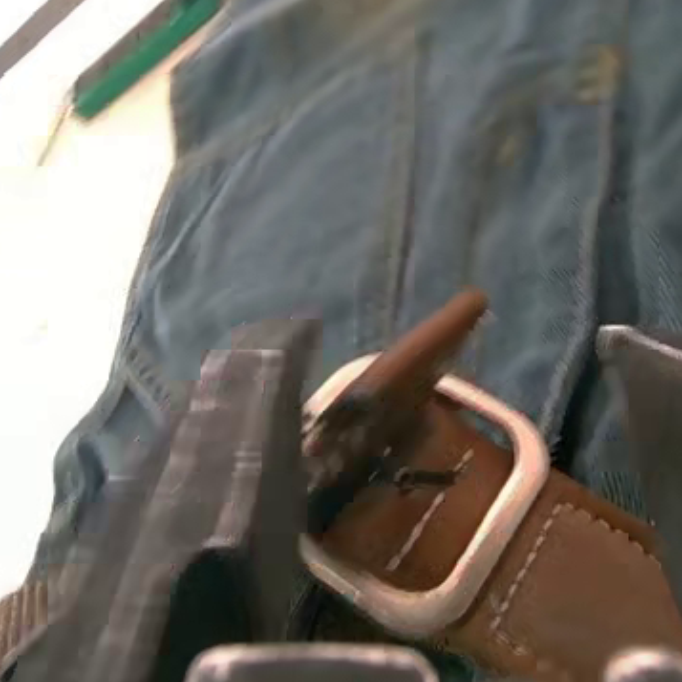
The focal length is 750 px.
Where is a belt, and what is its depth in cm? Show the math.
Position in the image: (467, 549)
Edge pixels: (337, 637), (561, 474)
Size in pixels = sqrt((561 - 337)^2 + (637 - 474)^2) = 277 px
True size ≈ 4.3 cm
Depth = focal length * true size / size in pixels = 750 * 4.3 / 277 = 11.6 cm
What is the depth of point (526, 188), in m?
0.20
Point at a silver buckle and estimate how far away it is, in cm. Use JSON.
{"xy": [411, 616], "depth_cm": 10.7}
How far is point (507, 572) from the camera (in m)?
0.11
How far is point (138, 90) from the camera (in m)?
0.50
